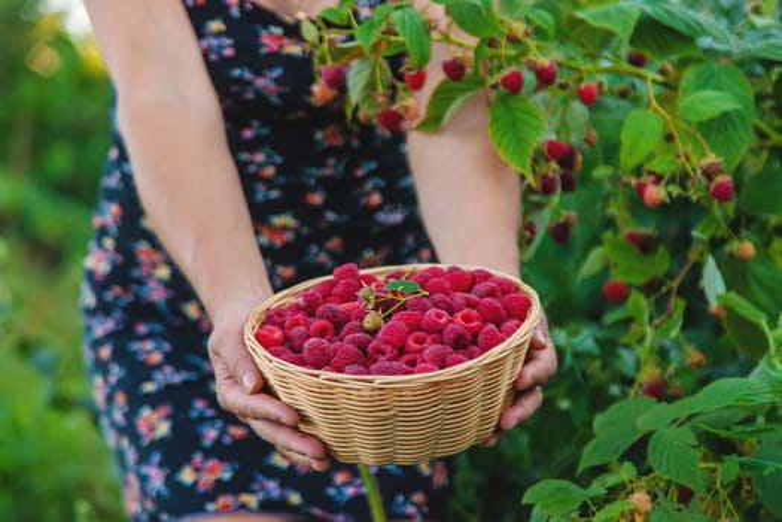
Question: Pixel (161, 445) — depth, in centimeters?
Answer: Depth: 200.2 cm.

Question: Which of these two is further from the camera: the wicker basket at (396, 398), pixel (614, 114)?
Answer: Pixel (614, 114) lies farther out.

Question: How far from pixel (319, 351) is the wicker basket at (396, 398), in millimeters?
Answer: roughly 76 mm

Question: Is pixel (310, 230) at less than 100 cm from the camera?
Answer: no

